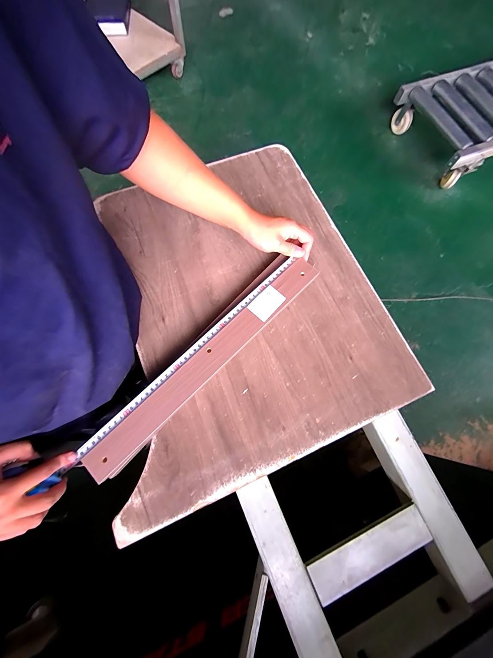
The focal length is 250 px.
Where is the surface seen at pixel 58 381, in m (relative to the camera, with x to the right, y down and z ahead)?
(-0.218, 0.061, 0.288)

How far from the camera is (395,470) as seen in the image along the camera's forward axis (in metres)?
0.462

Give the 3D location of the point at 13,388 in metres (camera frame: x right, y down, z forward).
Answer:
(-0.229, 0.058, 0.244)

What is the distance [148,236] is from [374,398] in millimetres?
561

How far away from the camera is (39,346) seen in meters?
0.245

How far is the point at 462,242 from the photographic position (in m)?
1.599

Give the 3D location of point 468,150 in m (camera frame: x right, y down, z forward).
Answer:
(1.275, -1.025, 1.426)

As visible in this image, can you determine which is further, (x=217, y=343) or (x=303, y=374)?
(x=303, y=374)

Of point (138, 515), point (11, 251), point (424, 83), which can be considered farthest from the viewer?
point (424, 83)

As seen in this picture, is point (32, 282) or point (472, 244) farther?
point (472, 244)

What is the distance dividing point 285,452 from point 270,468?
0.121ft

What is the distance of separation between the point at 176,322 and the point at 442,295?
1.670m

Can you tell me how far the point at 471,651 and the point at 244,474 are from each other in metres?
0.423

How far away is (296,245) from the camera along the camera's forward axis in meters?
0.466

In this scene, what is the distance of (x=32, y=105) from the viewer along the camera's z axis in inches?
7.10

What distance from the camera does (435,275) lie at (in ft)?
5.081

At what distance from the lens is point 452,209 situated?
1.677m

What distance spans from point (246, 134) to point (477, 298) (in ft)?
6.782

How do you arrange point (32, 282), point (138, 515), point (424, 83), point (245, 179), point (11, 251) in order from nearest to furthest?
point (11, 251)
point (32, 282)
point (138, 515)
point (245, 179)
point (424, 83)

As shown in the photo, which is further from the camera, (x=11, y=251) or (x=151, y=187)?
(x=151, y=187)

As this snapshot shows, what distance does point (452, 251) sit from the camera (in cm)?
158.5

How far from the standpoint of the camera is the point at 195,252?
52.7 cm

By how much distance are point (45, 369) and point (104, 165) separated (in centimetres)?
24.8
